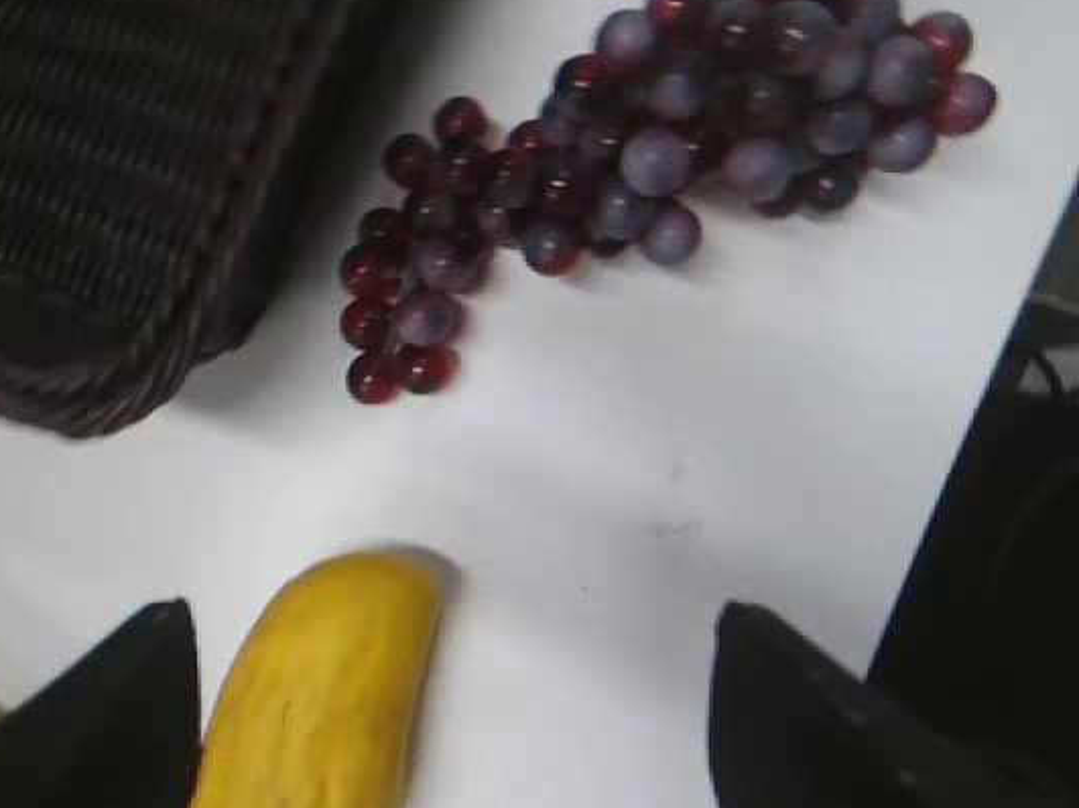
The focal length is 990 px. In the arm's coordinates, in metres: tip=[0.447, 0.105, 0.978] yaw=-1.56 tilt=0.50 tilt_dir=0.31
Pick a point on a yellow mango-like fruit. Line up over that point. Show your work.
Yellow mango-like fruit: at (311, 733)
Going straight down, the gripper lands at: (544, 583)
Gap right in the picture: about -0.065 m
Gap up in the picture: about -0.041 m
Picture right, in the arm's axes = (cos(yaw), sin(yaw)) = (cos(-1.56), sin(-1.56)) = (0.011, -1.000)
Picture up, in the arm's axes = (-sin(yaw), cos(yaw)) = (1.000, 0.011)
Move = gap right * picture right + gap up * picture up = -0.065 * (0.011, -1.000) + (-0.041) * (1.000, 0.011) = (-0.042, 0.065) m
Goal = tip + move = (0.447, 0.105) + (-0.042, 0.065) = (0.405, 0.170) m
Distance to move = sqrt((-0.042)^2 + 0.065^2) = 0.077 m
Lined up before moving (within 0.02 m)? 0.077 >= 0.02, so no
